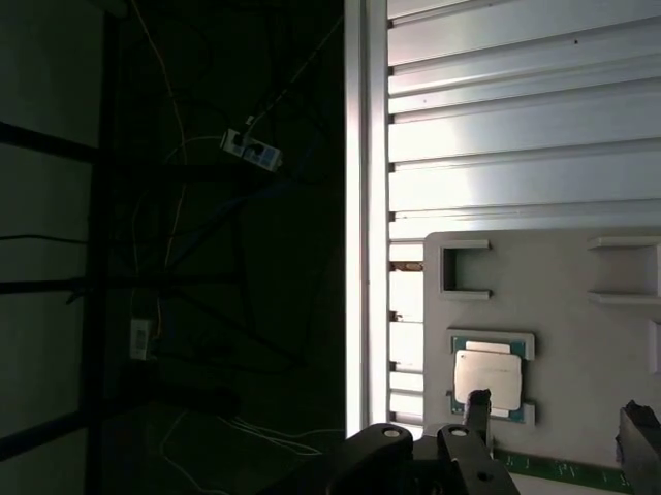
Compare the point at 459,135 with the point at 313,353: which one is closer to the camera?
The point at 459,135.
depth from camera for the point at 473,431
I need it in millimetres.
Around 121 millimetres.
distance from camera to the point at 481,399? I need it in millimetres.
Around 152 millimetres.
